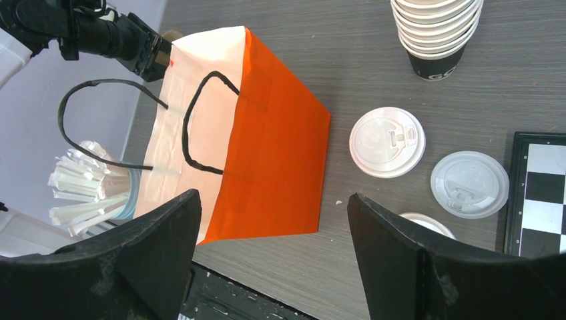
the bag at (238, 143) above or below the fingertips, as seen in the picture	Above.
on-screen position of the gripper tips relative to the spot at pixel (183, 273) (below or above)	Above.
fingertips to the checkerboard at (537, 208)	37.9 cm.
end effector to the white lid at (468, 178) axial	15.6 cm.
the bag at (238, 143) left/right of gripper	Left.
